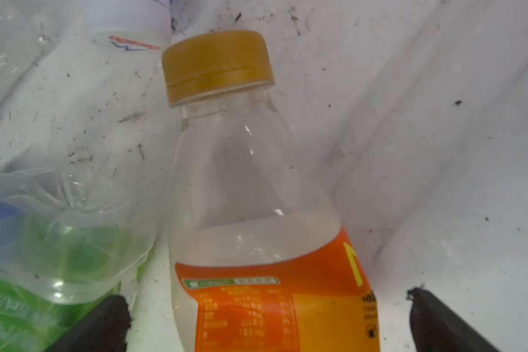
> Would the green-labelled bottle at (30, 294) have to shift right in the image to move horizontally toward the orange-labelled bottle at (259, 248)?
Yes.
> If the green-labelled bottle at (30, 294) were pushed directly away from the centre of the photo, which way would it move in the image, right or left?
Left.
